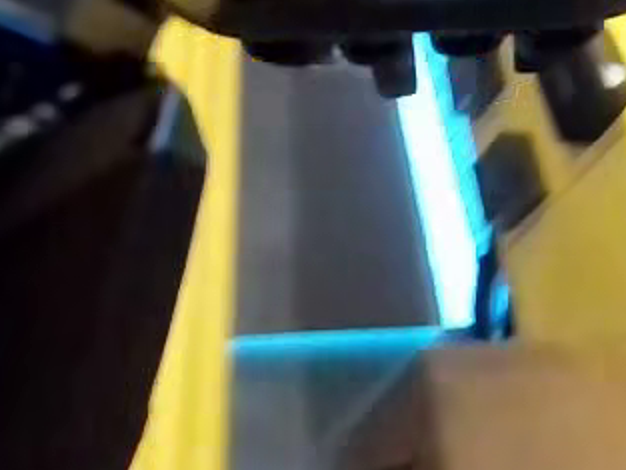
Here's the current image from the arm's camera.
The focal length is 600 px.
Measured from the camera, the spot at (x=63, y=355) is 7 centimetres away.
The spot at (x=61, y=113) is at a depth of 5 centimetres.
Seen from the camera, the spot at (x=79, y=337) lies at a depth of 7 centimetres.
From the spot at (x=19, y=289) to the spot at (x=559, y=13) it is 6 centimetres.
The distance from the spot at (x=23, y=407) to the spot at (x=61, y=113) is 3 centimetres.
